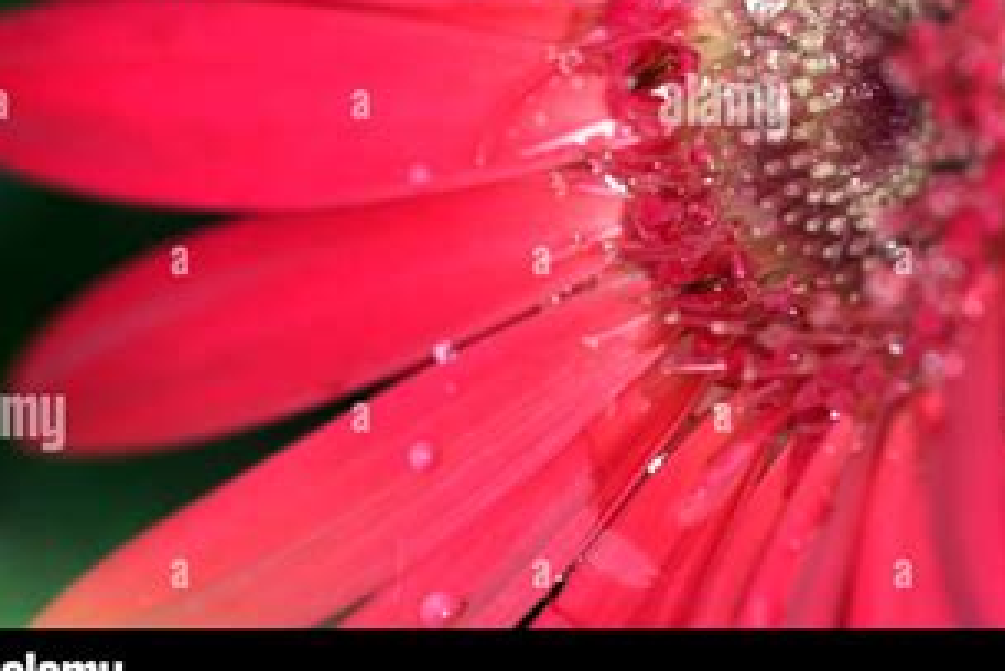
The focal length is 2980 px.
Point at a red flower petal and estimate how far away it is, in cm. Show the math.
Location: (375, 480)
Edge pixels: (44, 619), (646, 335)
Apparent size = sqrt((646 - 44)^2 + (619 - 335)^2) = 666 px
Physical size: about 3.0 cm
Distance from the camera = focal length * physical size / apparent size = 2980 * 3.0 / 666 = 13.4 cm
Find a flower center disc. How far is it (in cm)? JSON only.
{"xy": [824, 90], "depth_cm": 13.9}
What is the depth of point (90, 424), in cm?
13.1
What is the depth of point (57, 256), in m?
0.136
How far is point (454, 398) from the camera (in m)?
0.134
